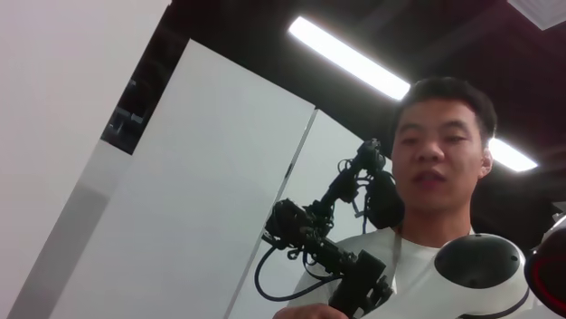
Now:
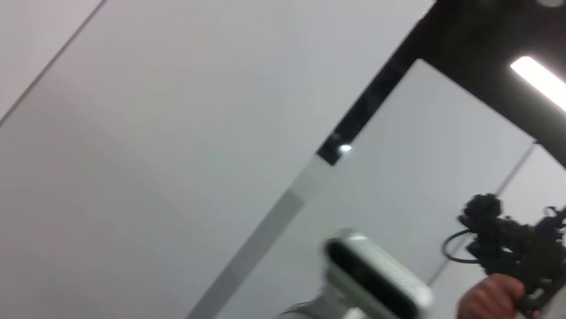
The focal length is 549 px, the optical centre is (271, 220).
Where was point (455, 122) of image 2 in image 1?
[238, 101]
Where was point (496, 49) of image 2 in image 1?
[271, 14]
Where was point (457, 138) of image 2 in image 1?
[243, 116]
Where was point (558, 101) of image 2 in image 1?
[334, 58]
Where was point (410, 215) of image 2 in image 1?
[215, 203]
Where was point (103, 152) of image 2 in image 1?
out of view
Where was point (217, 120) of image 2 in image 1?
out of view
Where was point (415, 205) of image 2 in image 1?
[218, 191]
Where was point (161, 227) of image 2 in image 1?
out of view
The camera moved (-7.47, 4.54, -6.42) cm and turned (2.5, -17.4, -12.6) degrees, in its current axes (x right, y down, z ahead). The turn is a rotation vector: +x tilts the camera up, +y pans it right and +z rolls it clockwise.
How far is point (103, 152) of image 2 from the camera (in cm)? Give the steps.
In image 1: out of view, so can't triangulate
Depth ≈ 83.8 cm
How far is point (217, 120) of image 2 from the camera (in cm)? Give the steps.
In image 1: out of view, so can't triangulate
Depth ≈ 85.6 cm
